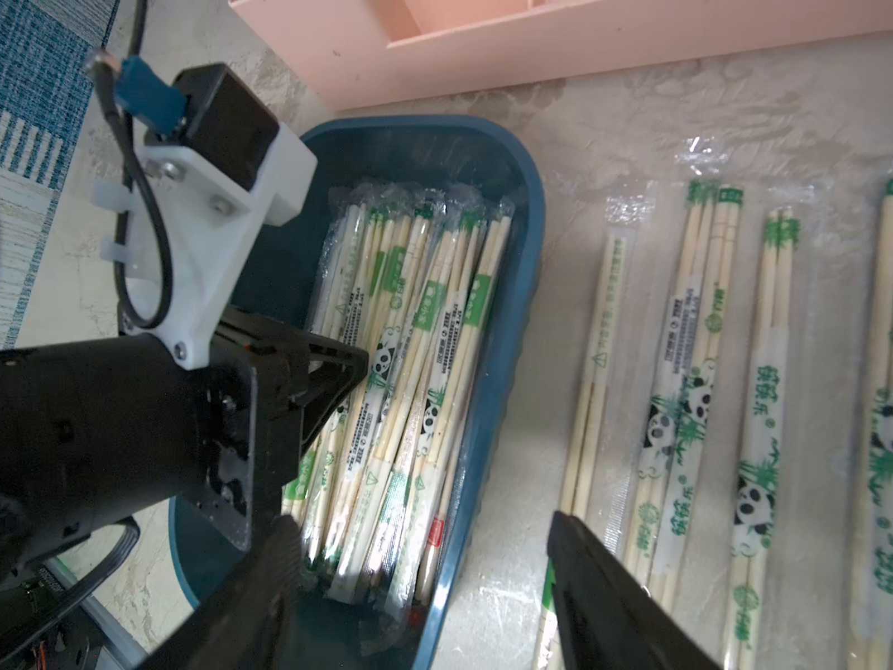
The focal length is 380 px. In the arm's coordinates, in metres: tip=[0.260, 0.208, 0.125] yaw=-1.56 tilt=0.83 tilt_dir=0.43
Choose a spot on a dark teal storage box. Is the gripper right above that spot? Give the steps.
Dark teal storage box: pixel (427, 149)
Spot straight below the gripper: (480, 518)
Gap right in the image ≈ -0.023 m
Gap up in the image ≈ 0.159 m
Image right, in the arm's axes = (cos(yaw), sin(yaw)) = (cos(-1.56), sin(-1.56)) = (0.011, -1.000)
Image up, in the arm's axes = (-sin(yaw), cos(yaw)) = (1.000, 0.011)
Move = gap right × image right + gap up × image up = -0.023 × (0.011, -1.000) + 0.159 × (1.000, 0.011) = (0.159, 0.025) m
Goal = tip + move = (0.260, 0.208) + (0.159, 0.025) = (0.419, 0.233) m
Length of the move = √(0.159² + 0.025²) = 0.161 m
Lined up (within 0.02 m)? 0.161 ≥ 0.02, so no
